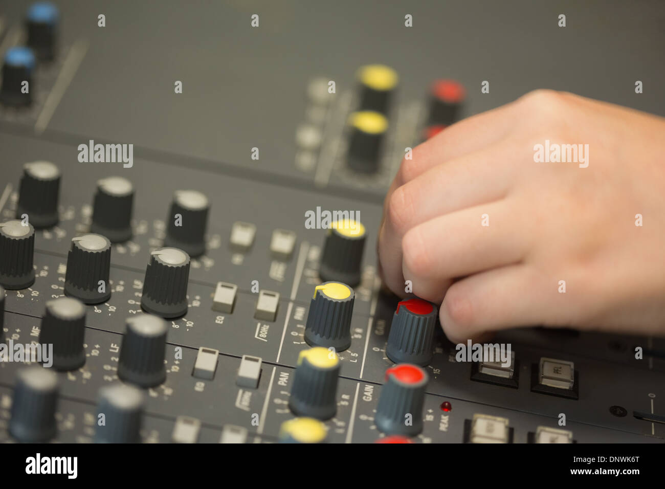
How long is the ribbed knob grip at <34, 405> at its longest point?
0.7in
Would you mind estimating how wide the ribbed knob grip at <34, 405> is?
0.4in
